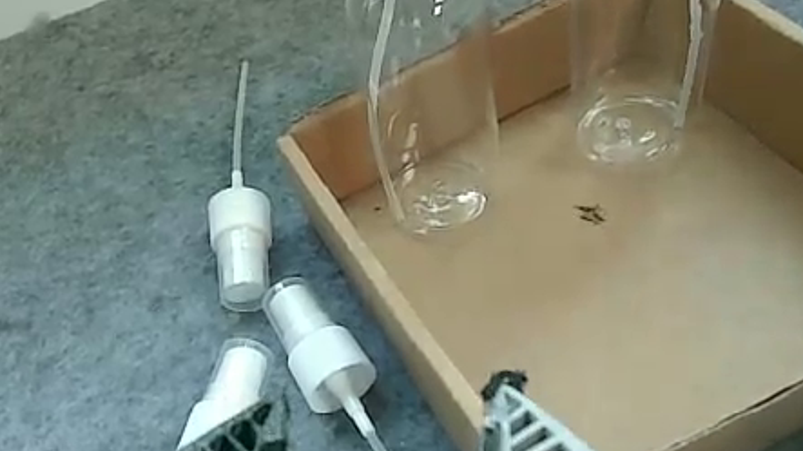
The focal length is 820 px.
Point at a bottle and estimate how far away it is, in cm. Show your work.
Pixel: (417, 11)
Opposite edges: (358, 52), (488, 38)
Apparent span = sqrt((488 - 358)^2 + (52 - 38)^2) = 131 px
Physical span: about 3.7 cm
Distance = focal length * physical span / apparent span = 820 * 3.7 / 131 = 23.2 cm
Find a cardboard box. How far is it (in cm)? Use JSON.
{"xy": [684, 328], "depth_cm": 24.3}
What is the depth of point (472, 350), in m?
0.255
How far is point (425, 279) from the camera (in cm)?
27.4
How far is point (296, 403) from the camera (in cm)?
25.8
